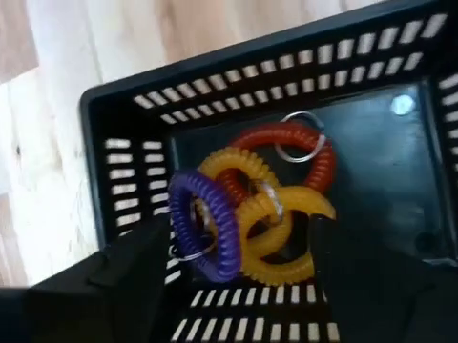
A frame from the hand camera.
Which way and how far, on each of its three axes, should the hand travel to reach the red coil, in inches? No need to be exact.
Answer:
It needs 1 inch right, 1 inch up and 2 inches forward.
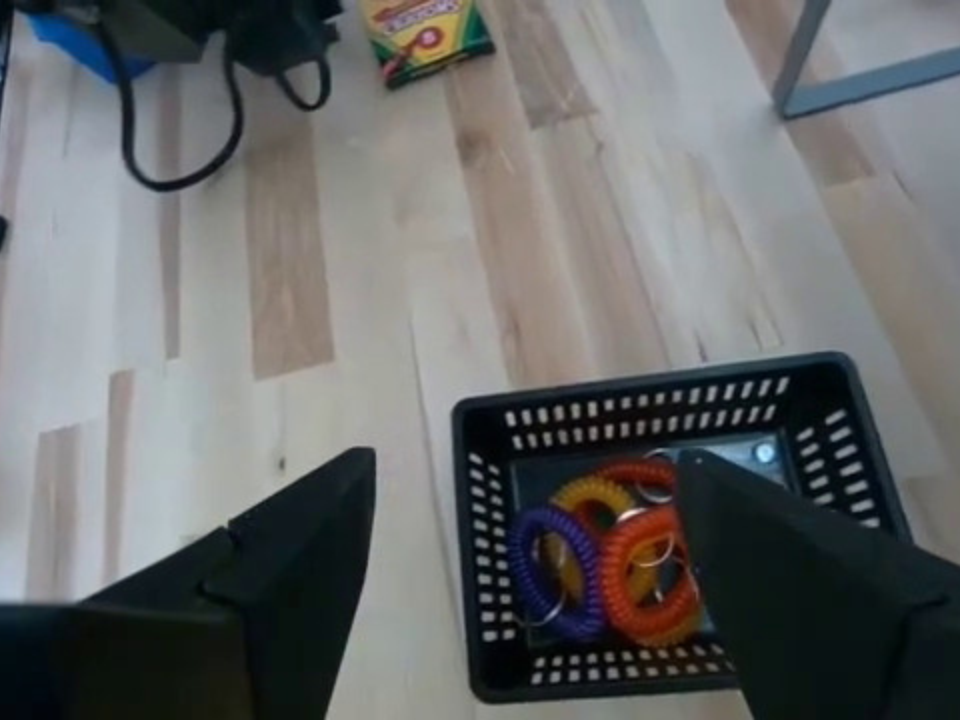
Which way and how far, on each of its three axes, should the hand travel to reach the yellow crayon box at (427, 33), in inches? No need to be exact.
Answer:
It needs 1 inch left, 4 inches up and 14 inches forward.
